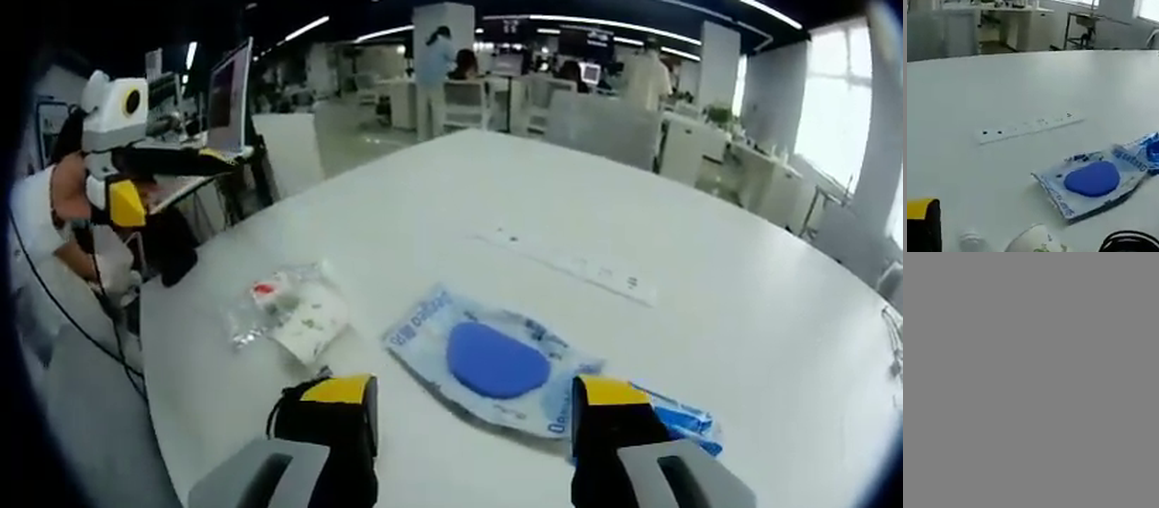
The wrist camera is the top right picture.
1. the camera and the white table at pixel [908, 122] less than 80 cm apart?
Yep.
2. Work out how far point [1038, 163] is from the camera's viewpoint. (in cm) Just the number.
46.2
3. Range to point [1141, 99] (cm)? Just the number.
76.9
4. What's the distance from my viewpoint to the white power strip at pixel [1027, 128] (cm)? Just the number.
56.3
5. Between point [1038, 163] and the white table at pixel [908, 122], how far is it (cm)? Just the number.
33.4
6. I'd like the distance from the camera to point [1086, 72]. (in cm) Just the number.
96.5
